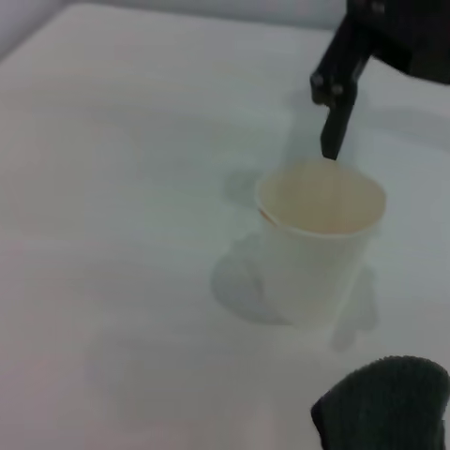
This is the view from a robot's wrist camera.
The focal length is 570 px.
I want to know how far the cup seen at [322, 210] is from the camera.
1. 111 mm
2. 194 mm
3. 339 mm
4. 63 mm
3
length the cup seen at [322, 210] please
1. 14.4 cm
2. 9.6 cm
2
